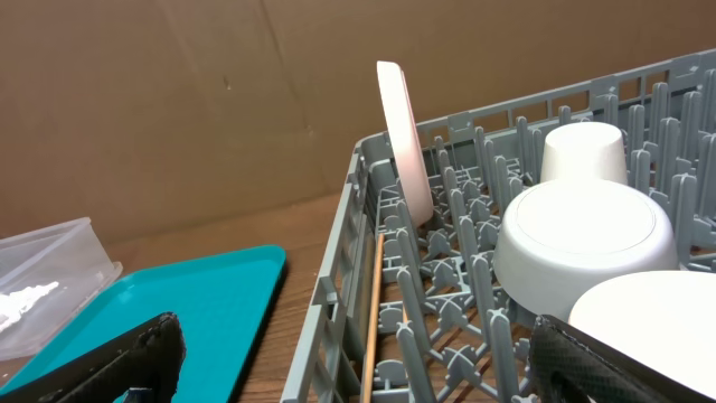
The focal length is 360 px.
Operator: Left or right of the claw is the teal tray at (217, 289)?
Robot: Left.
Operator: Forward gap along the gripper's axis between gripper tips and the small white cup at (583, 144)?
Robot: Approximately 0.22 m.
Operator: Left or right: where is the small white cup at (583, 144) relative to the jaws?
Robot: Right.
